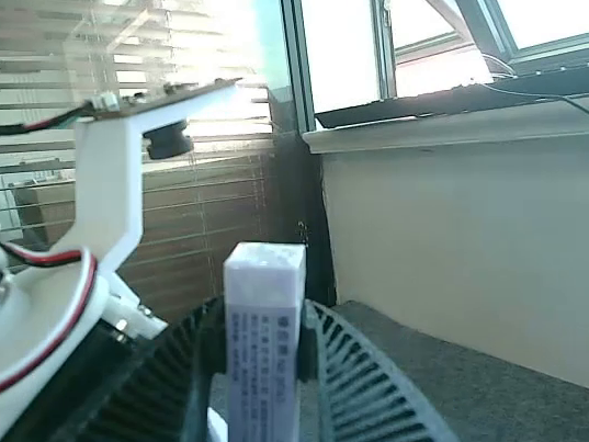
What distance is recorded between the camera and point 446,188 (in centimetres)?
55.7

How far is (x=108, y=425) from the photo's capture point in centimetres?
8.3

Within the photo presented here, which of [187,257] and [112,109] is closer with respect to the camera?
[112,109]

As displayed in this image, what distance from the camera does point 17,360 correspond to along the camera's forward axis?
10.1 centimetres

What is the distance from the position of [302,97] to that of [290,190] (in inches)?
5.63

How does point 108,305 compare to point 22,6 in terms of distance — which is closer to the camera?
point 108,305

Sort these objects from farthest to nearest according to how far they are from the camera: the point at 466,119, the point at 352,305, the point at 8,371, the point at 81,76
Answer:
the point at 352,305 > the point at 81,76 > the point at 466,119 > the point at 8,371

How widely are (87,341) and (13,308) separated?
0.02m

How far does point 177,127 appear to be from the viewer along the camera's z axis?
141mm

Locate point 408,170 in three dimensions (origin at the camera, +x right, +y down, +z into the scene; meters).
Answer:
(0.138, -0.061, 0.598)

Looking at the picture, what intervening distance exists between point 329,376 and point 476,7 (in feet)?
3.29

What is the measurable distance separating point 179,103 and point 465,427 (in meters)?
0.41

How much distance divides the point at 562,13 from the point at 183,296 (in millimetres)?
770

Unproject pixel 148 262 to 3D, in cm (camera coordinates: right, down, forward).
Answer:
(-19.9, 5.7, 67.4)

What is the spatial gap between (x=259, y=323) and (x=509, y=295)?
470mm

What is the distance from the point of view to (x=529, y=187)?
475 mm

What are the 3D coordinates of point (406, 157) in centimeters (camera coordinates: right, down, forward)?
(13.5, -7.7, 59.6)

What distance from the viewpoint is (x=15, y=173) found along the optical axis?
1.878 feet

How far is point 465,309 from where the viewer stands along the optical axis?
0.57m

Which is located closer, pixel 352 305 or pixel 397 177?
pixel 397 177

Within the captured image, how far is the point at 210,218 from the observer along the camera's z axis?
71.3 centimetres

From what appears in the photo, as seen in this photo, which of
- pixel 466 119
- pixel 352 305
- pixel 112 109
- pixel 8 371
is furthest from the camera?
pixel 352 305

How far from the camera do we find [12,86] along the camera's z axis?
56.7 centimetres
